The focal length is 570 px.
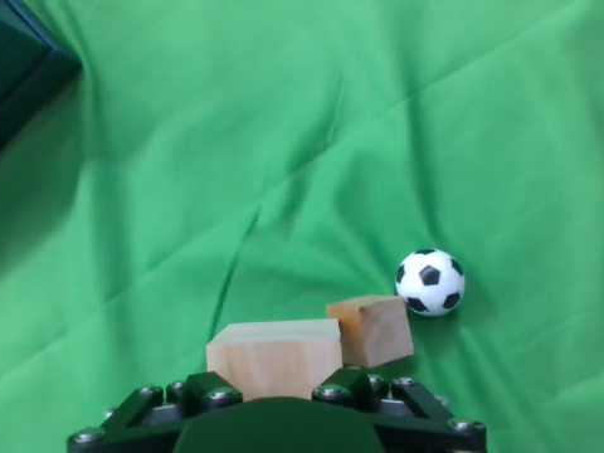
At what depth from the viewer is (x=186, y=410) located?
0.476 feet

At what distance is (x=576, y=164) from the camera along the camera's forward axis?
0.32 metres

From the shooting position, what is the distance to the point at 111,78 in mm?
339

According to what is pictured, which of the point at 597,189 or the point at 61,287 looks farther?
the point at 61,287

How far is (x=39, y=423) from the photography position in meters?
0.34

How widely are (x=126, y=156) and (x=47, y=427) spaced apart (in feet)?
0.55

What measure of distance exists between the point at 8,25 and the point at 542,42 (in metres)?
0.28

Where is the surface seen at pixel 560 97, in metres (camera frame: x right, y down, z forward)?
(0.142, -0.071, 0.316)

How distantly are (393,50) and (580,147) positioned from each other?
116 millimetres

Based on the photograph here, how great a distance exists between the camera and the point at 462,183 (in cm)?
32.1

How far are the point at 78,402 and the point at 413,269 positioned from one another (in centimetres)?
21.0

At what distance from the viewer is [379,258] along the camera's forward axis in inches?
12.73

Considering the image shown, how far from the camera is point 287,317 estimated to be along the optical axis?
12.89 inches

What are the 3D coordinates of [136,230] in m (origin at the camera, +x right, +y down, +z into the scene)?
(-0.098, 0.003, 0.335)

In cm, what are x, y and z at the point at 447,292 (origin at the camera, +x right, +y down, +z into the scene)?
(7.3, 3.3, 28.7)

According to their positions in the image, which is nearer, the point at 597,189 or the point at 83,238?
the point at 597,189

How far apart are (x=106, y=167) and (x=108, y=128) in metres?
0.02

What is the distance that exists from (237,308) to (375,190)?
4.13 inches

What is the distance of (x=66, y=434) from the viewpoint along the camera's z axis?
0.34 meters

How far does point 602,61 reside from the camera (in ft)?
1.03
